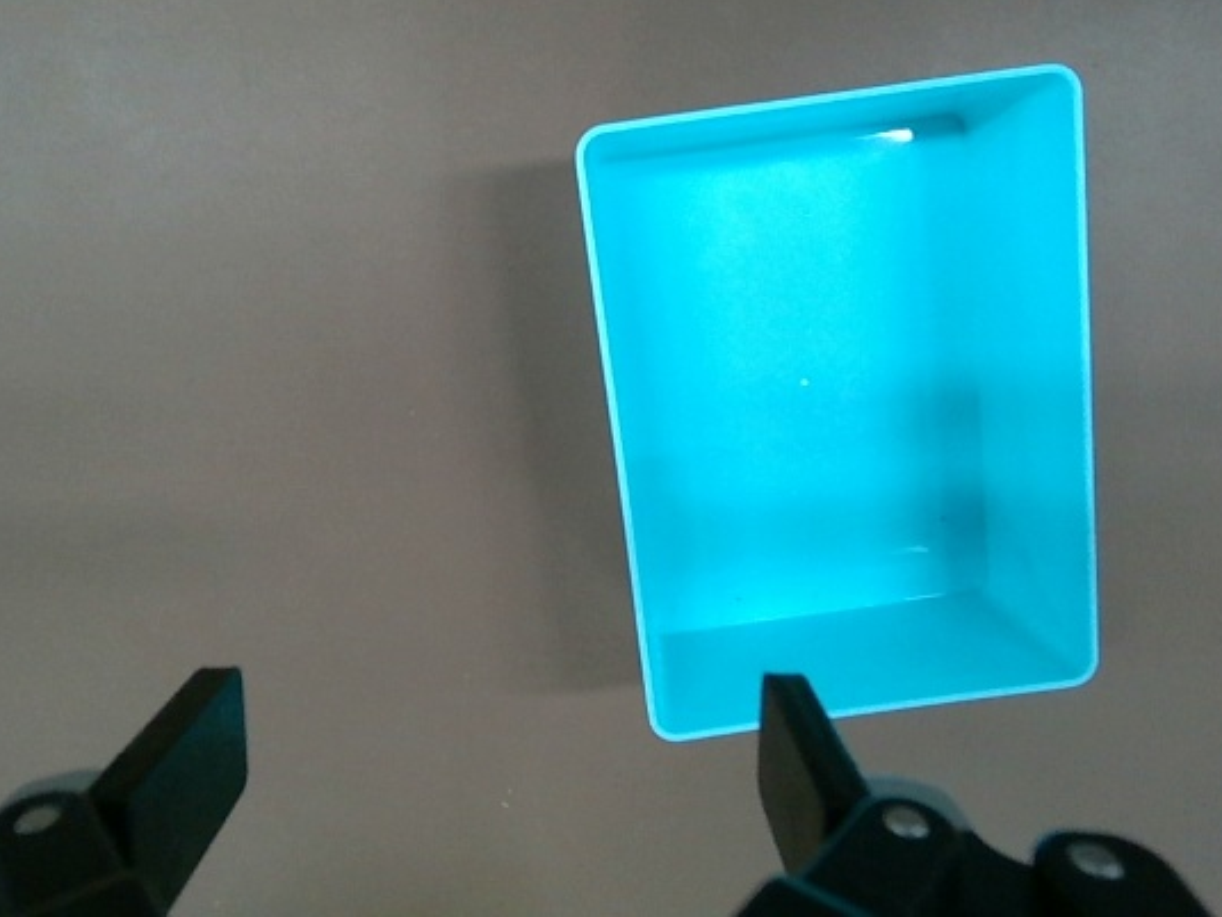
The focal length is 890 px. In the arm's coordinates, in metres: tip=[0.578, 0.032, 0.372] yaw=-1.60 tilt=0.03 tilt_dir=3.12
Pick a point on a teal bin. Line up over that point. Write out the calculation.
Teal bin: pixel (844, 299)
Where the gripper would land: (544, 382)
Offset right in the image: about 0.178 m
Offset up in the image: about 0.048 m
Image right, in the arm's axes = (cos(yaw), sin(yaw)) = (cos(-1.60), sin(-1.60)) = (-0.029, -1.000)
Image up, in the arm's axes = (-sin(yaw), cos(yaw)) = (1.000, -0.029)
Move = offset right * image right + offset up * image up = 0.178 * (-0.029, -1.000) + 0.048 * (1.000, -0.029) = (0.043, -0.179) m
New position = tip + move = (0.578, 0.032) + (0.043, -0.179) = (0.621, -0.147) m
Length of the move = sqrt(0.043^2 + (-0.179)^2) = 0.184 m
Already lined up (within 0.02 m)? 0.184 >= 0.02, so no
